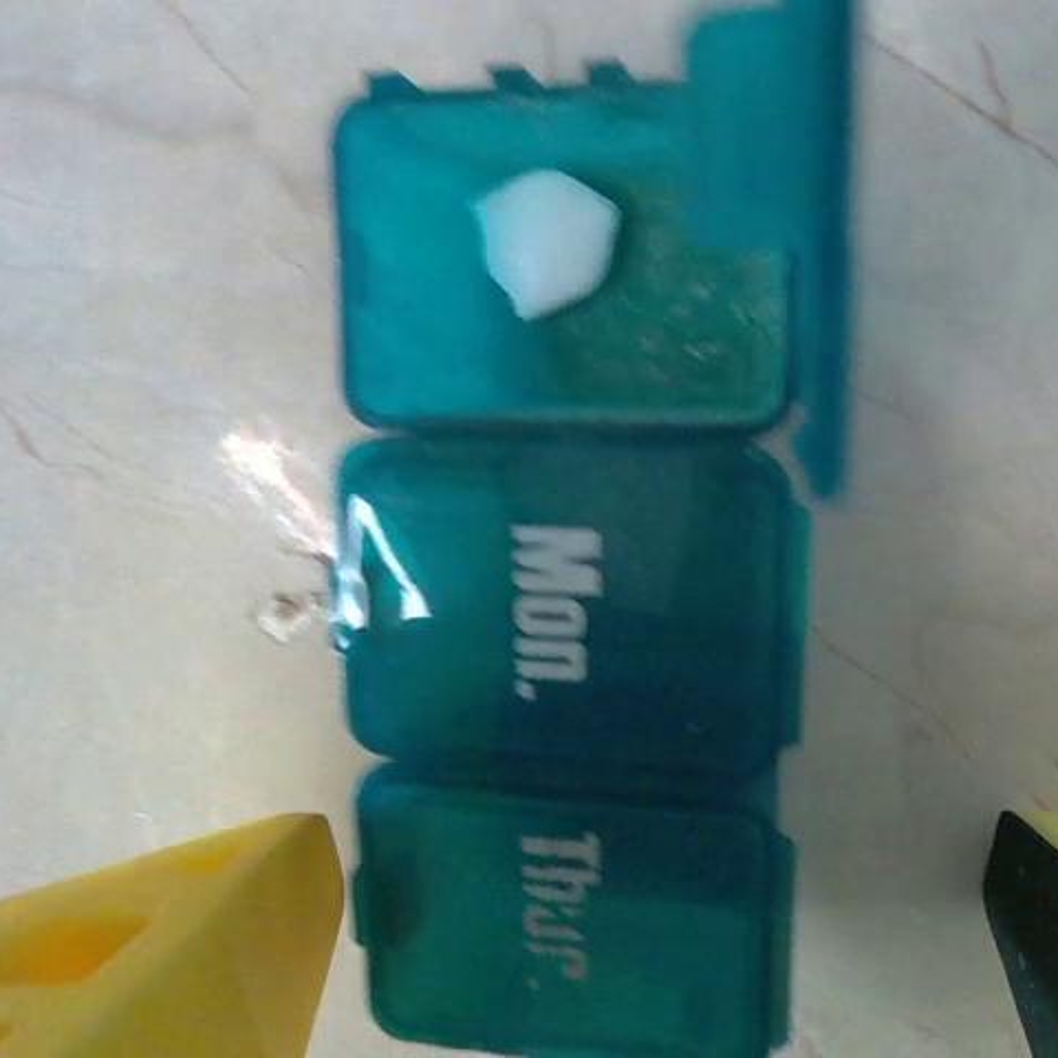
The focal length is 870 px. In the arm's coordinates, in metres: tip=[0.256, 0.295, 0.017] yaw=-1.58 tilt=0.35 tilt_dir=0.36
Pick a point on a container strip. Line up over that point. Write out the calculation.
Container strip: pixel (565, 640)
Going straight down, the gripper lands at: (667, 858)
Error right in the picture ~ -0.009 m
Error up in the picture ~ 0.025 m
Picture right, in the arm's axes = (cos(yaw), sin(yaw)) = (cos(-1.58), sin(-1.58)) = (-0.009, -1.000)
Picture up, in the arm's axes = (-sin(yaw), cos(yaw)) = (1.000, -0.009)
Move = error right * picture right + error up * picture up = -0.009 * (-0.009, -1.000) + 0.025 * (1.000, -0.009) = (0.025, 0.009) m
Goal = tip + move = (0.256, 0.295) + (0.025, 0.009) = (0.281, 0.304) m
Length of the move = sqrt(0.025**2 + 0.009**2) = 0.027 m
Lined up before moving (within 0.02 m)? 0.027 >= 0.02, so no
